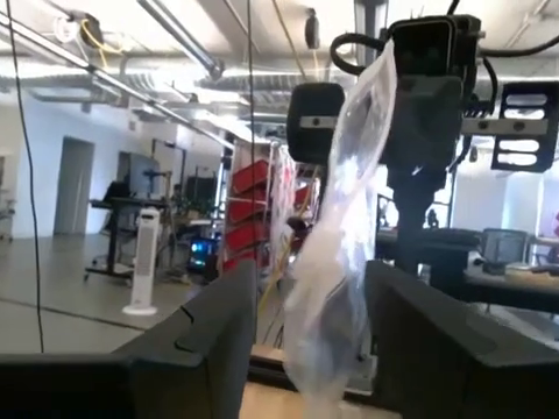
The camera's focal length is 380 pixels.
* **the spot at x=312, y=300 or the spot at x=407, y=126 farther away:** The spot at x=407, y=126
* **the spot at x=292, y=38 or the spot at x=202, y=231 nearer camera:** The spot at x=292, y=38
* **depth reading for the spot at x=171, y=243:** 16.2 ft
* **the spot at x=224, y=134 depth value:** 17.3 ft
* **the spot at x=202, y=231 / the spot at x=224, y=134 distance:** 4.5 ft
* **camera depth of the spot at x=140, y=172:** 15.1 ft
